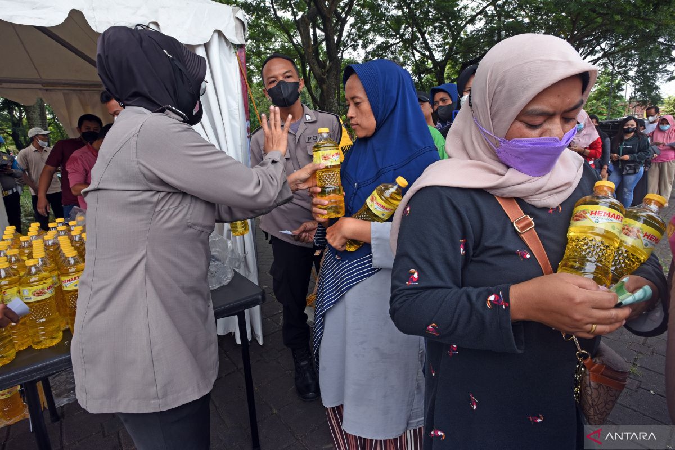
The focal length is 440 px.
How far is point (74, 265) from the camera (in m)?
1.295
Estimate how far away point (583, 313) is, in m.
0.714
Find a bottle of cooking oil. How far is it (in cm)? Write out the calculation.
Pixel: (594, 234)
Edges: (584, 275), (604, 181)
Apparent size = sqrt((604 - 584)^2 + (275 - 181)^2) = 96 px
Physical size ≈ 17.6 cm
Depth = focal length * physical size / apparent size = 440 * 17.6 / 96 = 80.7 cm
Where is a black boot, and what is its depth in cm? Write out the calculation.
Pixel: (305, 375)
Edges: (300, 349), (310, 401)
Apparent size = sqrt((310 - 300)^2 + (401 - 349)^2) = 53 px
Physical size ≈ 22.5 cm
Depth = focal length * physical size / apparent size = 440 * 22.5 / 53 = 186.8 cm
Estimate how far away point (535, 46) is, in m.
0.808
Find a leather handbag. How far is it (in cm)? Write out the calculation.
Pixel: (590, 369)
Edges: (511, 199), (612, 408)
Apparent size = sqrt((612 - 511)^2 + (408 - 199)^2) = 232 px
Physical size ≈ 46.1 cm
Depth = focal length * physical size / apparent size = 440 * 46.1 / 232 = 87.4 cm
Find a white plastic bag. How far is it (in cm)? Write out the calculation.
Pixel: (222, 261)
Edges: (219, 287), (223, 237)
Apparent size = sqrt((223 - 219)^2 + (287 - 237)^2) = 50 px
Physical size ≈ 19.6 cm
Depth = focal length * physical size / apparent size = 440 * 19.6 / 50 = 172.5 cm
